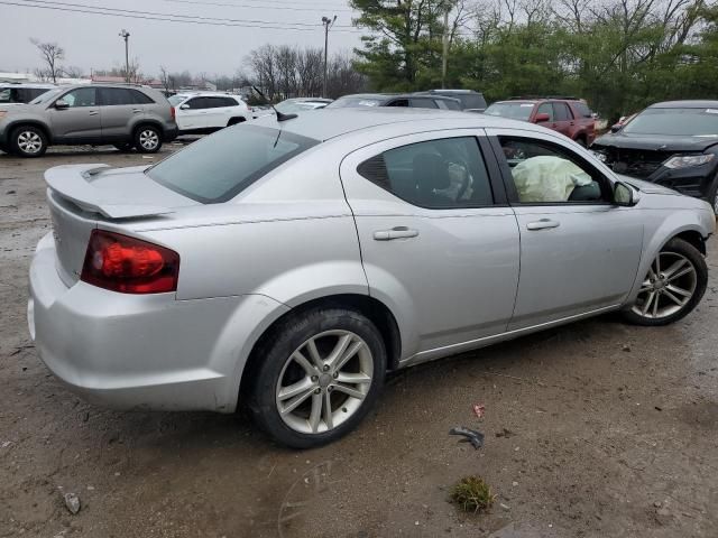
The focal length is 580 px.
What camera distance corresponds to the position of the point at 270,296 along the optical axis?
240 centimetres

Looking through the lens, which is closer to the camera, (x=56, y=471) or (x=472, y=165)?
(x=56, y=471)

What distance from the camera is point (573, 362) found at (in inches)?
148

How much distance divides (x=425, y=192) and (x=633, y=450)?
5.33 ft

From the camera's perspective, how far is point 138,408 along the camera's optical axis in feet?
7.77

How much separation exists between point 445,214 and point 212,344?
51.9 inches

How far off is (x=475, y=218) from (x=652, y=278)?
73.9 inches

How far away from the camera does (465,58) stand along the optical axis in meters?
34.0

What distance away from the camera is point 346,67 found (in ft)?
201

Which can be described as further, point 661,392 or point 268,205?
point 661,392

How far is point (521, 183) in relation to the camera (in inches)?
136

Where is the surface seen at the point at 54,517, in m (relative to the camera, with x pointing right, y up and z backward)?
(-1.22, -0.99, -2.33)

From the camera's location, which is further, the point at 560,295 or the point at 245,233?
the point at 560,295

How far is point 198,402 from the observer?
2426 millimetres

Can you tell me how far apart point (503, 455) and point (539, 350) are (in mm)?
1292

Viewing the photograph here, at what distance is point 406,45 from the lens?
35375 mm

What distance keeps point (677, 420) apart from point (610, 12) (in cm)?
4216

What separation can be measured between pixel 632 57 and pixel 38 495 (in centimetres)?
3372

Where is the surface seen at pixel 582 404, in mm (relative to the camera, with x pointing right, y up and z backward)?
(1248, -754, -3252)

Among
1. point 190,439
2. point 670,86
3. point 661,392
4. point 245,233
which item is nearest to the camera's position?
point 245,233

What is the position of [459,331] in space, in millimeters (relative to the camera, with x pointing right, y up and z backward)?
(537, -333, -3119)

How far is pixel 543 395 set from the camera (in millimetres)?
3344

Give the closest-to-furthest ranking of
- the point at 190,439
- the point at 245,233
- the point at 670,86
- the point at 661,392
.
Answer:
the point at 245,233, the point at 190,439, the point at 661,392, the point at 670,86
